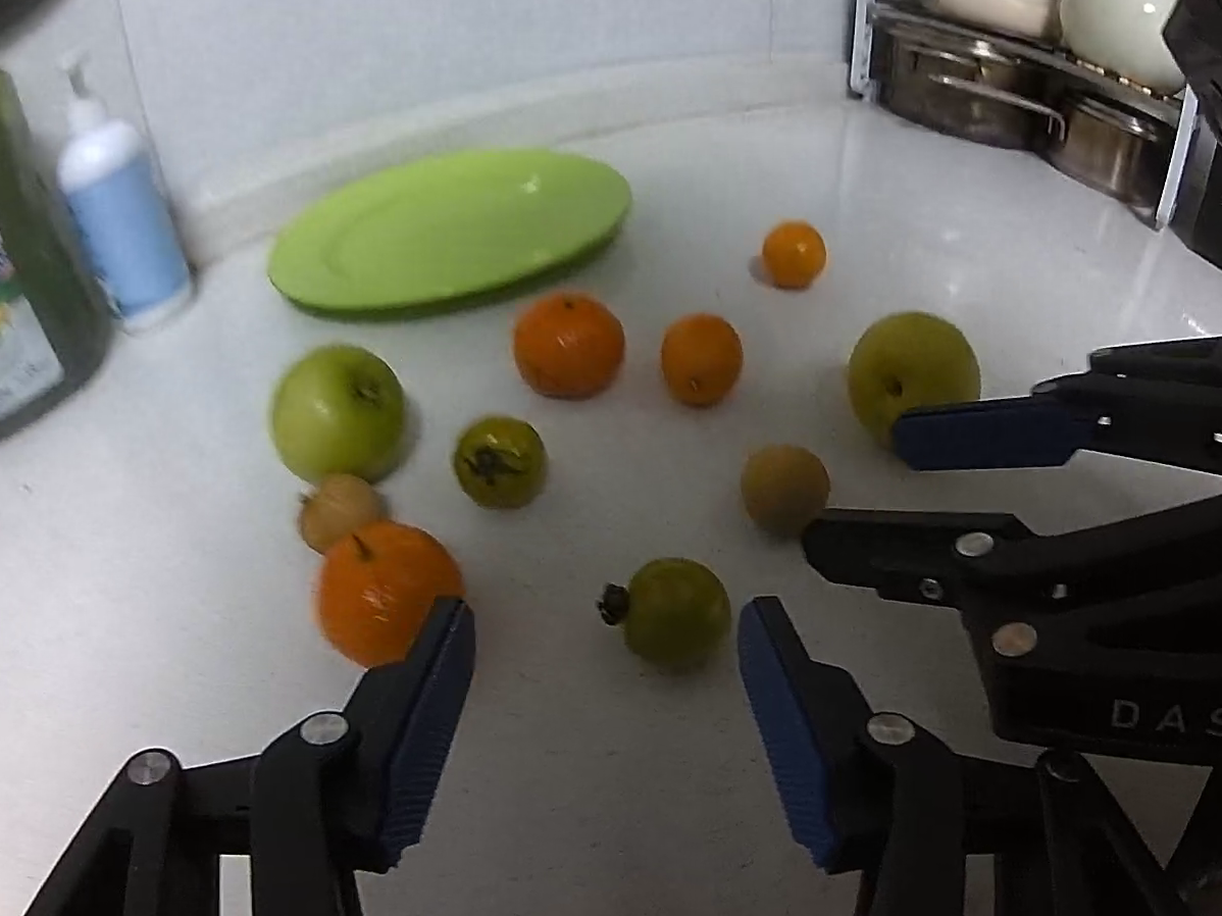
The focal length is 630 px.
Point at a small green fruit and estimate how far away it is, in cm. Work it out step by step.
Location: (675, 612)
Edge pixels: (629, 649), (714, 573)
Size in the image = sqrt((714 - 629)^2 + (649 - 573)^2) = 114 px
Physical size: about 2.8 cm
Distance from the camera = focal length * physical size / size in the image = 630 * 2.8 / 114 = 15.5 cm
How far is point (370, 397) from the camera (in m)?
0.195
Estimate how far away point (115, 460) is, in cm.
23.1
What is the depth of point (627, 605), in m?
0.152
